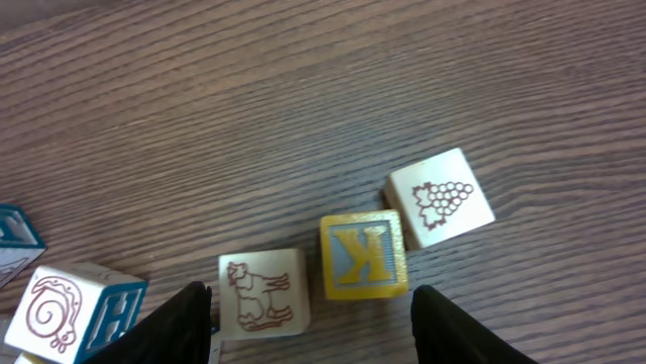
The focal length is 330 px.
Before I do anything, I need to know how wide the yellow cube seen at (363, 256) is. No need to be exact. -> 3 cm.
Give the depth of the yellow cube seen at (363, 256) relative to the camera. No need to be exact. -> 12 cm.
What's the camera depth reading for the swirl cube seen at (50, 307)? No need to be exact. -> 12 cm.
